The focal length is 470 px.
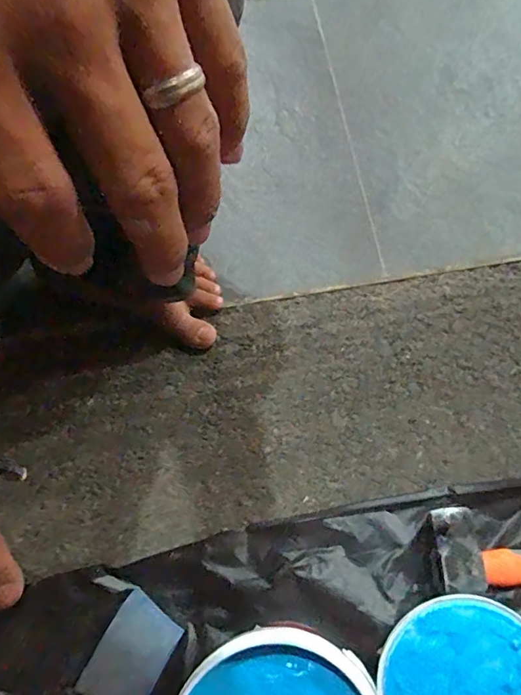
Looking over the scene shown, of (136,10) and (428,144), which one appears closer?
(136,10)

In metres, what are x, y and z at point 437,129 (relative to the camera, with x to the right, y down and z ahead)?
(0.236, -0.285, 0.621)

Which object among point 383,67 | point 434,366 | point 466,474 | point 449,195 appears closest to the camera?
point 466,474

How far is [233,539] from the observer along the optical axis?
0.441 metres

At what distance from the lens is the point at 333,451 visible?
1.547 ft

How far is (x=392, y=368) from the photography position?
1.643ft

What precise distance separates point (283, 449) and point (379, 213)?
0.316m

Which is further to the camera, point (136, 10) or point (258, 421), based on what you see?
point (258, 421)

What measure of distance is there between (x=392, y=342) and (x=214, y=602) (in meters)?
0.319

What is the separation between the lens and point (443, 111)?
639mm

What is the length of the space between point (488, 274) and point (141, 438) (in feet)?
1.428

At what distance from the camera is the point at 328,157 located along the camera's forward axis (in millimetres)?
627

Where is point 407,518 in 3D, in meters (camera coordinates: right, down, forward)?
(0.142, 0.165, 0.429)

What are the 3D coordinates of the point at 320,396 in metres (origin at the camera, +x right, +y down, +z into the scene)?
(0.066, 0.053, 0.494)

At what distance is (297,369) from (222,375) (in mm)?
83

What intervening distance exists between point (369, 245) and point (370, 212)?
0.154 feet

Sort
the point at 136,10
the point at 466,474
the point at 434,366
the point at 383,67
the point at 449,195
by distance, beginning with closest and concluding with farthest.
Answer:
1. the point at 136,10
2. the point at 466,474
3. the point at 434,366
4. the point at 449,195
5. the point at 383,67

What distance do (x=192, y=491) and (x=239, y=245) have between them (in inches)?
11.58

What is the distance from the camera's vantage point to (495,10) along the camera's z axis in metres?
0.690

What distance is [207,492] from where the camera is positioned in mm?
468

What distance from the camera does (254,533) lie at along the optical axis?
1.456 ft

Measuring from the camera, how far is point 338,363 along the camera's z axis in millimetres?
509
